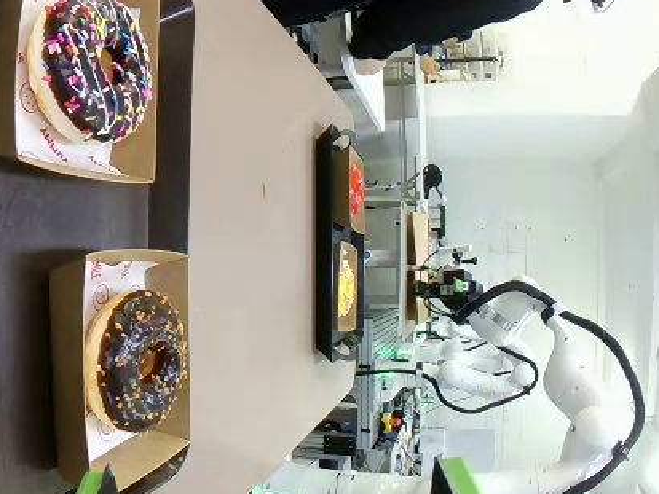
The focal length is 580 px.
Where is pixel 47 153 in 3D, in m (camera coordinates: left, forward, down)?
(0.153, 0.288, -0.053)

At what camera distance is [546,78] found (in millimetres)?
4385

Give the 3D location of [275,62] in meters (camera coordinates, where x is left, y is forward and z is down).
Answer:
(0.068, 0.723, -0.240)

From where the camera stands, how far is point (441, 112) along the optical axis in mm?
4601

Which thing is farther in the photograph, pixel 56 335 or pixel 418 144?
pixel 418 144

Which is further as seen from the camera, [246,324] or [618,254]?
[618,254]

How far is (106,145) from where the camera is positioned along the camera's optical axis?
332 millimetres

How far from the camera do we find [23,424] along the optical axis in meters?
0.277

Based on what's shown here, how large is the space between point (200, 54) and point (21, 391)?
13.80 inches

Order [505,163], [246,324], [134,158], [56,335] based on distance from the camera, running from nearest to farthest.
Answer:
1. [56,335]
2. [134,158]
3. [246,324]
4. [505,163]

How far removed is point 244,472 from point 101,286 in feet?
1.116

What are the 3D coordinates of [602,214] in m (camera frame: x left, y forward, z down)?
(-2.199, 4.309, -0.289)

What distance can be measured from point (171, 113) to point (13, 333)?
0.218m

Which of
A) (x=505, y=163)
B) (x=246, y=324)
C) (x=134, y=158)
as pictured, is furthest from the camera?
(x=505, y=163)

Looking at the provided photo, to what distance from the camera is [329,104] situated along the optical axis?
1.010 m

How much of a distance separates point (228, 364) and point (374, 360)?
2204 mm

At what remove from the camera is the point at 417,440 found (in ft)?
10.584

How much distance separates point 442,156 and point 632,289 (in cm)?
185.0

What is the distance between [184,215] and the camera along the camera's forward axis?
1.402ft

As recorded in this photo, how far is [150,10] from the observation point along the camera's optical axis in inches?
14.46

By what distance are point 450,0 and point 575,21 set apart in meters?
4.077

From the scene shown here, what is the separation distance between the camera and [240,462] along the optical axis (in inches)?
22.95

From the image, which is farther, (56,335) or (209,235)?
(209,235)
